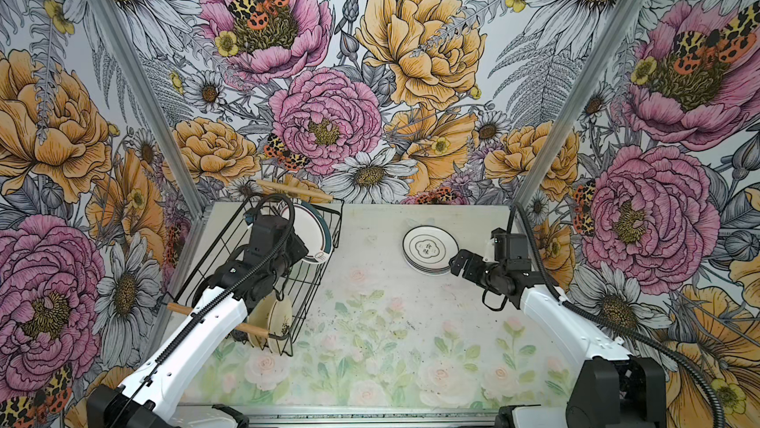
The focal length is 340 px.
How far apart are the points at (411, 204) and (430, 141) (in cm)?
27.8
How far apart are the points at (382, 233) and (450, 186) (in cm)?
31.4
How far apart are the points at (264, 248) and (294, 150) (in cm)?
60.6
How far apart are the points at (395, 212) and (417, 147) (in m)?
0.25
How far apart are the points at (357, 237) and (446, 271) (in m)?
0.31
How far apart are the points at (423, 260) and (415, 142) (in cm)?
37.8
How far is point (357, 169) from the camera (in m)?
1.15
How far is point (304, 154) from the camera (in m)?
1.10
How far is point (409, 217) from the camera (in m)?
1.21
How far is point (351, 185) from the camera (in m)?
1.21
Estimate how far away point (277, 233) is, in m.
0.58
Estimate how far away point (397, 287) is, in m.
1.03
